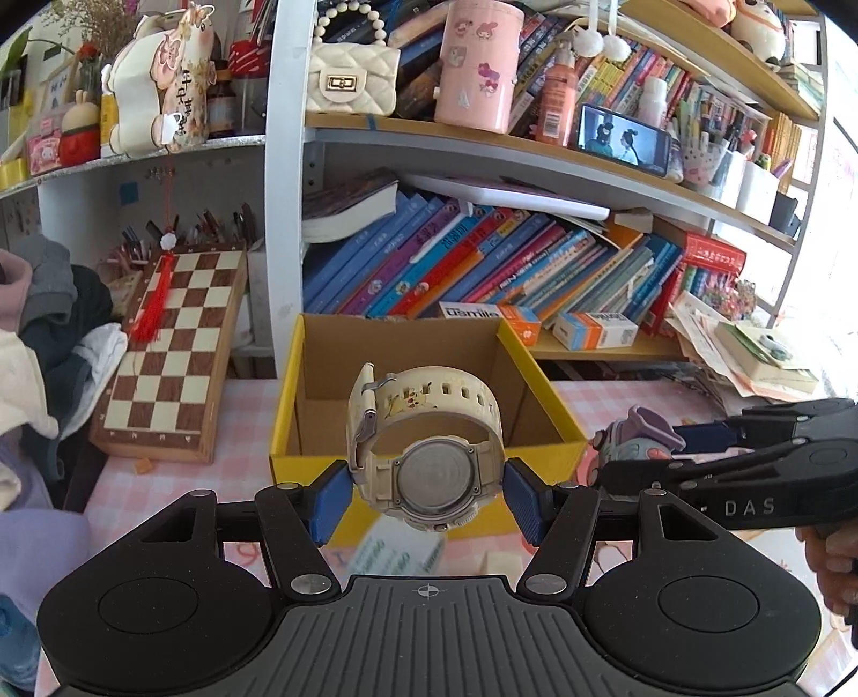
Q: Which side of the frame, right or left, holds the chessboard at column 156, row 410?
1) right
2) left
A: 2
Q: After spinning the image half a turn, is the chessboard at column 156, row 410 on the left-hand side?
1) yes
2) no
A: 2
